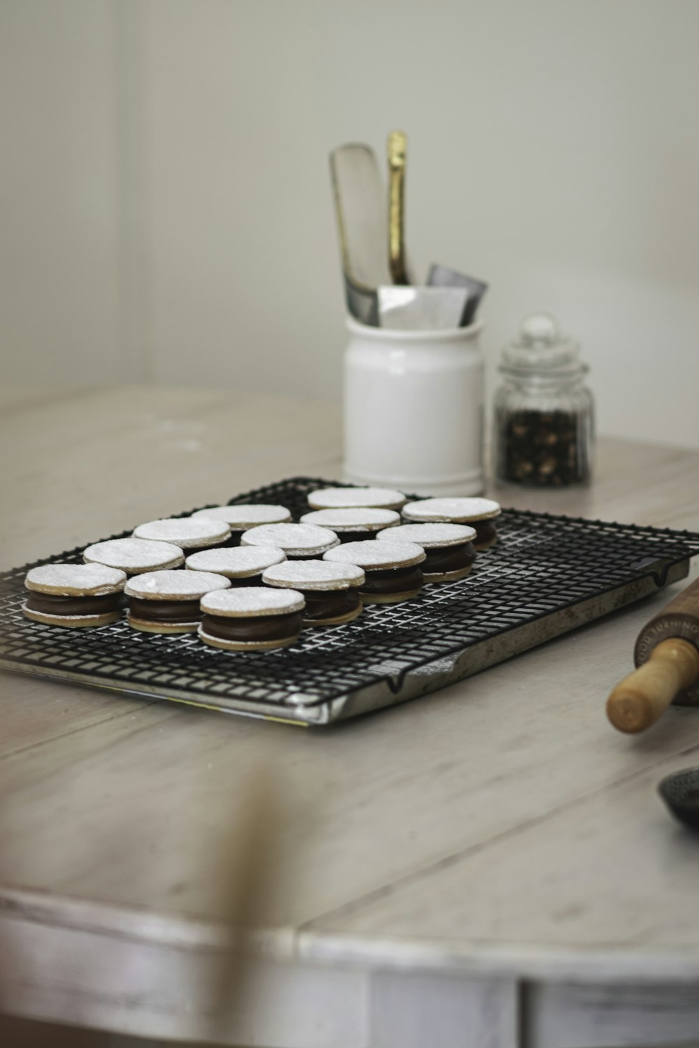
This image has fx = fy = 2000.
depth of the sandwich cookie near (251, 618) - 1.1 metres
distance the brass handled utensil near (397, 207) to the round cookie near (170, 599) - 0.5 metres
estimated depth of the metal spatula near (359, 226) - 1.6 metres
